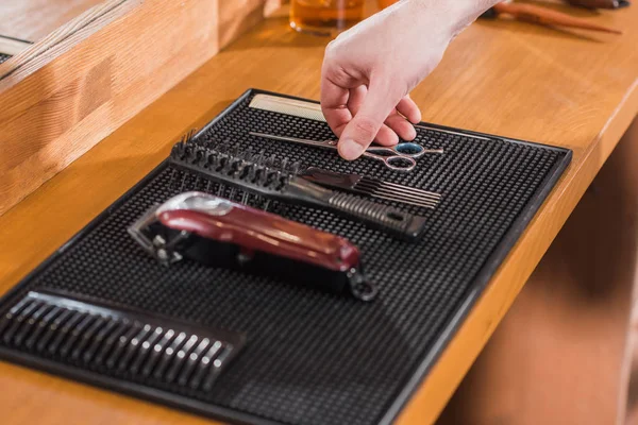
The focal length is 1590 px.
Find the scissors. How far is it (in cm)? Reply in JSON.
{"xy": [379, 153], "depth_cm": 133.2}
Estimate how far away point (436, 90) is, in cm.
147.0
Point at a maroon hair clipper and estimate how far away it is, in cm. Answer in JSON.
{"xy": [250, 243], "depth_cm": 113.7}
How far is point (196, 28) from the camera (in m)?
1.488
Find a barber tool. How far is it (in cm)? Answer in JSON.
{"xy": [289, 186], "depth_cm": 122.9}
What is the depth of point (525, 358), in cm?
177.3
